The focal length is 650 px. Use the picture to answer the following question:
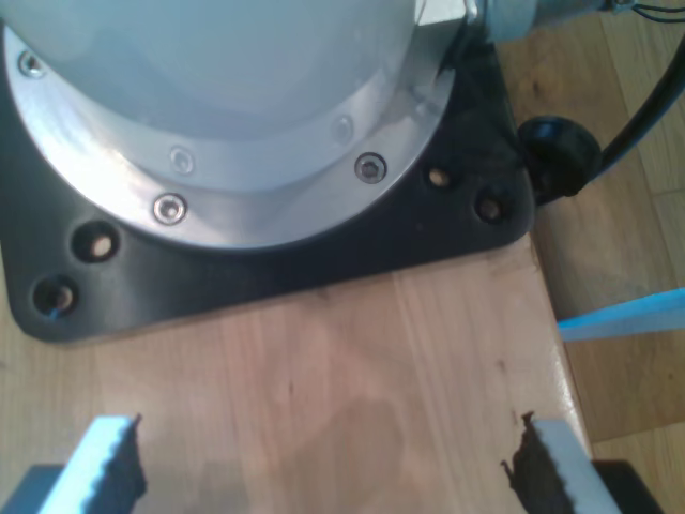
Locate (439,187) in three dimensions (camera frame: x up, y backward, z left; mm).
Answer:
(21, -185, -27)

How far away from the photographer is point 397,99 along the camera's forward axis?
0.122 metres

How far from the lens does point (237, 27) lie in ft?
0.247

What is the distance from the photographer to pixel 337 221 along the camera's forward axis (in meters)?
0.166

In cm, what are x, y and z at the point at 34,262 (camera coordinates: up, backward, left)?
(0.0, -17.7, 8.3)

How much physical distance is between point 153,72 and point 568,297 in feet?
2.964

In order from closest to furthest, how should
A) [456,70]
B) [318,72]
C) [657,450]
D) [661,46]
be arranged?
[318,72], [456,70], [657,450], [661,46]

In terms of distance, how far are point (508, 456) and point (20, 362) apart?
13.6cm

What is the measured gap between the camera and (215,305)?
180mm

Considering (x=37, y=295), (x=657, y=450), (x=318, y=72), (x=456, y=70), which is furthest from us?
(x=657, y=450)

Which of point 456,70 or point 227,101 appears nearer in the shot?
point 227,101

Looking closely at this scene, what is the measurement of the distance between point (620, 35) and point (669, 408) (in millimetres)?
553

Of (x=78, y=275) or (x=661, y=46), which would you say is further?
(x=661, y=46)

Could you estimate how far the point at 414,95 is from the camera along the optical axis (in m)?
0.131

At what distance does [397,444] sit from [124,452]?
0.086 metres

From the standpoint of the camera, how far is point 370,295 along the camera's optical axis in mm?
187

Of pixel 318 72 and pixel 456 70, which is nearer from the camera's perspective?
pixel 318 72

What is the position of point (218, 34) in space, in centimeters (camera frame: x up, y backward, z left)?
(2.6, -7.6, 1.5)

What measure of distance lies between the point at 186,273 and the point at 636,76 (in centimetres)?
98.8

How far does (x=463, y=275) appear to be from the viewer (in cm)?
18.9

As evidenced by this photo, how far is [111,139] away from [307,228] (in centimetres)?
5.5

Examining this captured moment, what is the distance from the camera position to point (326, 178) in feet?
0.484

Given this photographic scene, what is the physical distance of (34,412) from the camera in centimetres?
17.6
